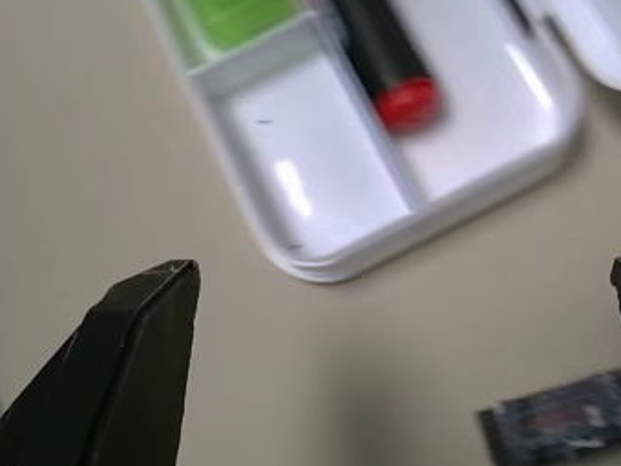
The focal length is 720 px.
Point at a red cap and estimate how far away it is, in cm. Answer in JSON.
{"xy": [408, 103], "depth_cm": 17.8}
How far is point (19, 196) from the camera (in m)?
0.206
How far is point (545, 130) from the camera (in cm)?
18.8
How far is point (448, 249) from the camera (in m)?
0.187
